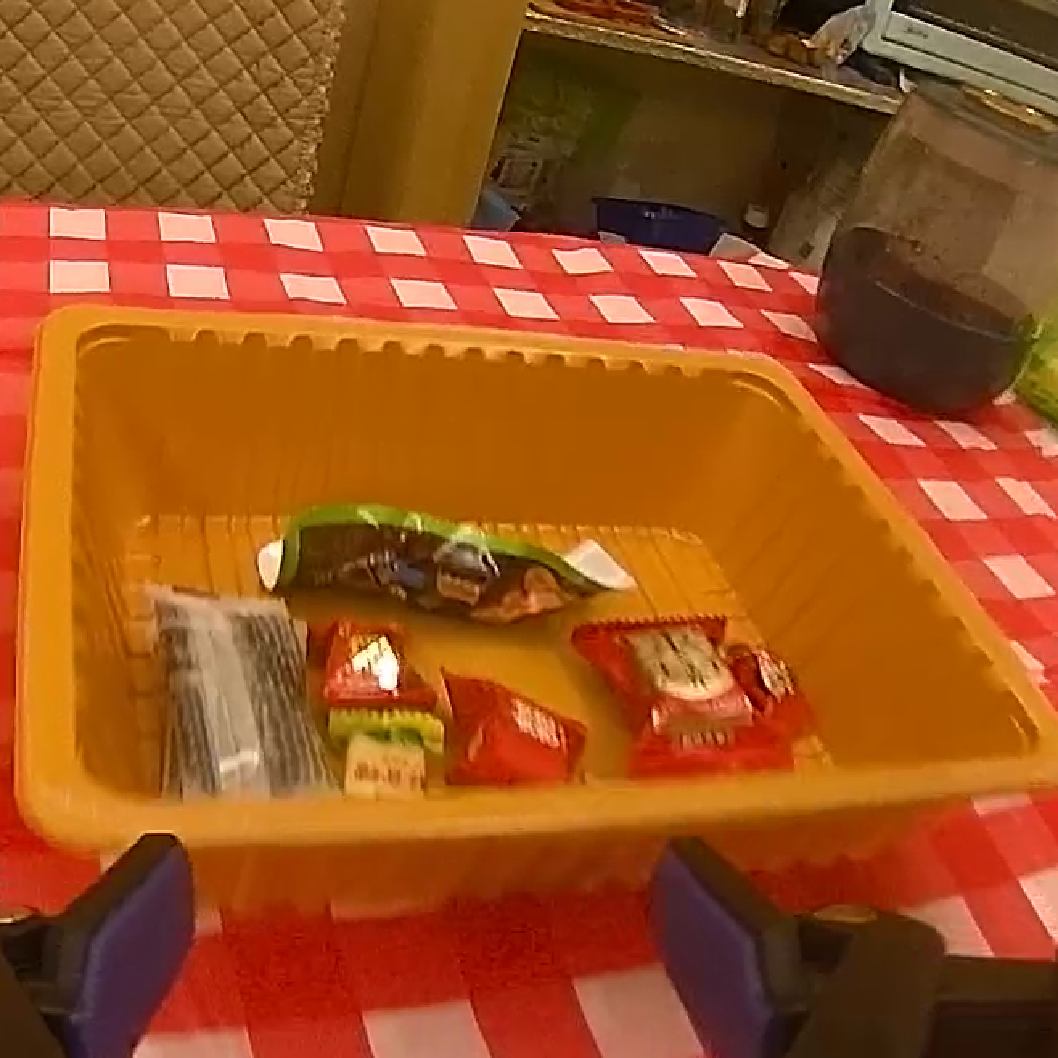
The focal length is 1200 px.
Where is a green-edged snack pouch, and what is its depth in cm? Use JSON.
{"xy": [455, 570], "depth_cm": 37.9}
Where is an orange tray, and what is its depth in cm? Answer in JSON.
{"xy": [179, 431], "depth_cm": 39.7}
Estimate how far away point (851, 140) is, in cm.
136.5
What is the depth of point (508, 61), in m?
1.007
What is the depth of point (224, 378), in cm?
39.3
